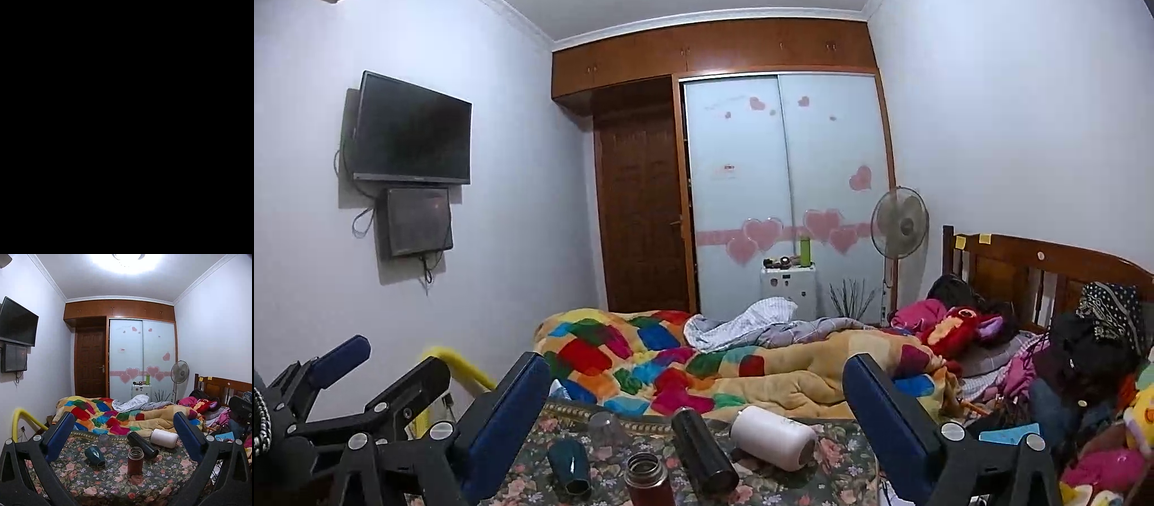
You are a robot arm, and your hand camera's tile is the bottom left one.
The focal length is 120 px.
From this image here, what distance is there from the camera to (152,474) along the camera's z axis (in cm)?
34.8

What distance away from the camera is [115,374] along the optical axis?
2.355 m

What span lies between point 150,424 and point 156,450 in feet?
1.483

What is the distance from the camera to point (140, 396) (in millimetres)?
1373

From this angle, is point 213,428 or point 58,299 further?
point 58,299

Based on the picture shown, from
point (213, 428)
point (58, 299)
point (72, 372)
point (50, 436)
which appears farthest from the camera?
point (72, 372)

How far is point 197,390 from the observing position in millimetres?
1452

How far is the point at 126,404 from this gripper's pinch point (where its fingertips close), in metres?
1.195

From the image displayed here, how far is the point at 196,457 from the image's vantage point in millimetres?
67

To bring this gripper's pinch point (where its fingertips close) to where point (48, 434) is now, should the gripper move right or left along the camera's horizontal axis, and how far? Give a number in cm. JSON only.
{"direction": "left", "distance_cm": 6.3}

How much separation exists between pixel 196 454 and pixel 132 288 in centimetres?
245.0

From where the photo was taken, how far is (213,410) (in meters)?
1.045

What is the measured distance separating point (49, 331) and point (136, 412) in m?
1.847

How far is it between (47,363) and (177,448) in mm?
2026

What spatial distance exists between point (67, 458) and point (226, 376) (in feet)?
5.448

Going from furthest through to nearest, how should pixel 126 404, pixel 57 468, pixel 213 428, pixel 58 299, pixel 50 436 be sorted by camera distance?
1. pixel 58 299
2. pixel 126 404
3. pixel 213 428
4. pixel 57 468
5. pixel 50 436

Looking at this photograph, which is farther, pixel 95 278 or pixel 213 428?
pixel 95 278

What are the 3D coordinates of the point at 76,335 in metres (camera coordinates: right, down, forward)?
(-1.260, -1.153, 2.730)

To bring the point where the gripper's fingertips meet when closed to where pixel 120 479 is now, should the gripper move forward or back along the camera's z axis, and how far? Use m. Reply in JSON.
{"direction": "forward", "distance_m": 0.197}

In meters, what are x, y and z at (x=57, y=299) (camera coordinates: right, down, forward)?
(-1.288, -1.512, 1.567)

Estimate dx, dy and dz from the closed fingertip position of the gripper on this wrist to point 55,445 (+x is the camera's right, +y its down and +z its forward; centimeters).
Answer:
(-5.6, 2.1, -5.6)

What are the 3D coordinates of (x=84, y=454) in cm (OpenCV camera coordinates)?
(-19.4, 35.3, 45.6)

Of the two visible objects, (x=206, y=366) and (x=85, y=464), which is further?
(x=206, y=366)

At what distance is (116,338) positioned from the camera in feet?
7.470

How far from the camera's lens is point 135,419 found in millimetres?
1005

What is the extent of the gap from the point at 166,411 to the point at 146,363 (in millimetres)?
1560

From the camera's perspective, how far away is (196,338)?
1.641m
